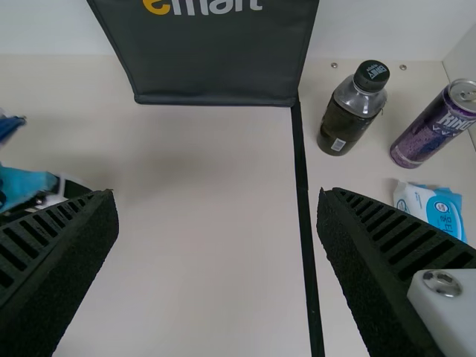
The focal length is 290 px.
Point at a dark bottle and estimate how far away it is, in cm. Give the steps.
Location: (352, 111)
Edge pixels: (332, 92), (371, 121)
Apparent size = √((371 - 332)² + (121 - 92)²) = 49 px
Physical size ≈ 6.9 cm
Distance = focal length · physical size / apparent size = 290 · 6.9 / 49 = 40.8 cm
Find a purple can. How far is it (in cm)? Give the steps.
Location: (438, 123)
Edge pixels: (424, 111), (452, 139)
Apparent size = √((452 - 424)² + (139 - 111)²) = 40 px
Physical size ≈ 5.5 cm
Distance = focal length · physical size / apparent size = 290 · 5.5 / 40 = 39.9 cm
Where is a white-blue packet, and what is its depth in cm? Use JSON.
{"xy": [431, 208], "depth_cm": 40.4}
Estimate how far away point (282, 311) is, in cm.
39.8
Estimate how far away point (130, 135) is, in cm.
51.8
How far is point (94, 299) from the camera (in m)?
0.403
